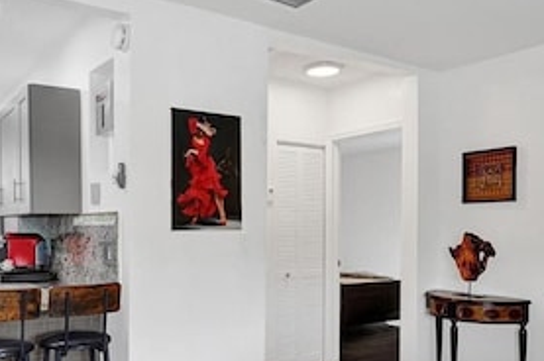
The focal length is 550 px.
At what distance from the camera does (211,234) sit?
330cm

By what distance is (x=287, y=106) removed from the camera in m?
5.35

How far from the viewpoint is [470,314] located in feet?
13.0

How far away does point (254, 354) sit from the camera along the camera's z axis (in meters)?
3.45

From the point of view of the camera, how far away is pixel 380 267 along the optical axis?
855 centimetres

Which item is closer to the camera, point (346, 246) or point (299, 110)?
point (299, 110)

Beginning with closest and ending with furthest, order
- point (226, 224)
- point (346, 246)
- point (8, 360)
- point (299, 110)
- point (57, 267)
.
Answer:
point (8, 360)
point (226, 224)
point (57, 267)
point (299, 110)
point (346, 246)

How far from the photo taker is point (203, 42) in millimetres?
3378

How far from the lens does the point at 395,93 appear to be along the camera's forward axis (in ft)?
16.9

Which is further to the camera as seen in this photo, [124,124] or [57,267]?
[57,267]

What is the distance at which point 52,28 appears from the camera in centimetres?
374

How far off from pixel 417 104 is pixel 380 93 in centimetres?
53

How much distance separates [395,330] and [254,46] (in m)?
4.98

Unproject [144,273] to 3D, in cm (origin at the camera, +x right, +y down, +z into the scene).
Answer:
(-72, 53, 300)

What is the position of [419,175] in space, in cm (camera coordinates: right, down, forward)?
(117, -2, 475)

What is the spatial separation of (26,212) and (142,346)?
1.42m

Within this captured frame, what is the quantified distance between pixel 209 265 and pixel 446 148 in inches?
95.2

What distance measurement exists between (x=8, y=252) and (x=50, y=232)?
367mm

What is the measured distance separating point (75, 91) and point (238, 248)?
1613 millimetres

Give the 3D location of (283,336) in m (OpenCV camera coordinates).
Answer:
(0.09, 1.47, 5.10)

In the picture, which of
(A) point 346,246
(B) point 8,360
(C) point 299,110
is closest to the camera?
(B) point 8,360

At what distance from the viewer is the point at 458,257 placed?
170 inches
